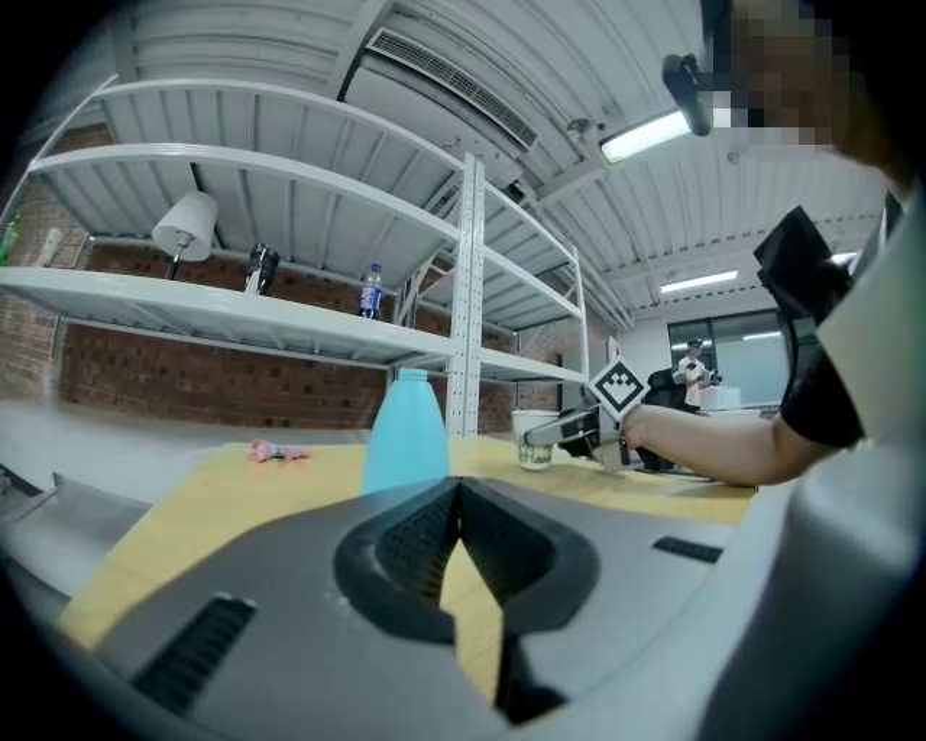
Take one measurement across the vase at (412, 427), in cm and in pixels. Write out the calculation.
Actual size ~ 6.1 cm
Edges: (371, 433), (442, 424)
Size in pixels = sqrt((442 - 371)**2 + (433 - 424)**2) = 72 px
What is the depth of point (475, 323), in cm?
73.3
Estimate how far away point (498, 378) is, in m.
1.568
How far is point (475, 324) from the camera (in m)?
0.732
